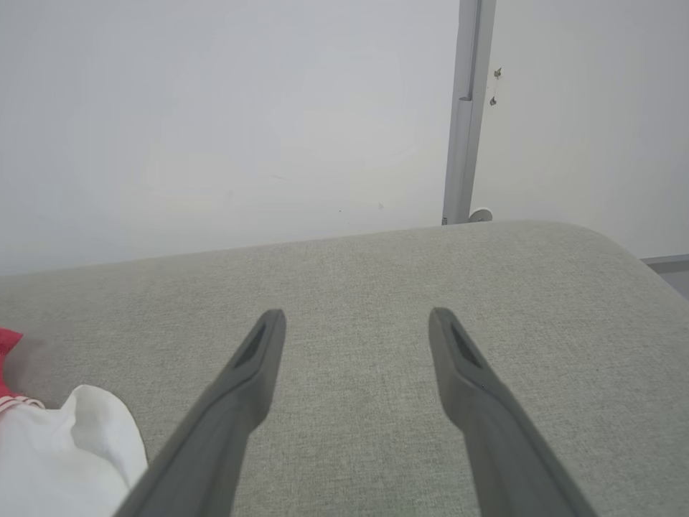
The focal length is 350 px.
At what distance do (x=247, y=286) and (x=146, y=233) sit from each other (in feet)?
1.064

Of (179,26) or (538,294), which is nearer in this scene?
(538,294)

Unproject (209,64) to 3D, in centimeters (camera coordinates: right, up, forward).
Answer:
(-16.8, 24.1, 43.8)

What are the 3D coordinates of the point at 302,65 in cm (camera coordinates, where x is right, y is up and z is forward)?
(-5.4, 24.7, 45.1)

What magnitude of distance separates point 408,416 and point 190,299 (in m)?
0.212

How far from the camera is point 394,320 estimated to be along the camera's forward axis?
27.7cm

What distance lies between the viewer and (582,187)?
2.154 feet

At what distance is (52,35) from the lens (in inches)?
15.69

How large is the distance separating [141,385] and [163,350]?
0.030 meters

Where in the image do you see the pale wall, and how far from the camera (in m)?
[177,108], 0.461 m

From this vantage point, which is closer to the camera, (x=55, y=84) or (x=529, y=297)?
(x=529, y=297)

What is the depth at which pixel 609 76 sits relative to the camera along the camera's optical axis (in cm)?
54.6

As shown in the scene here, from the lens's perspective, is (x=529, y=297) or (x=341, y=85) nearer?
(x=529, y=297)

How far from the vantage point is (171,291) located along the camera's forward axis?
0.331 metres

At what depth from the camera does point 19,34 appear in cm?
39.3

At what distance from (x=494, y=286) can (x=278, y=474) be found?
221 millimetres

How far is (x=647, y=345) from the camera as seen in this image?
0.247 meters

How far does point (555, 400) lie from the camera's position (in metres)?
0.217
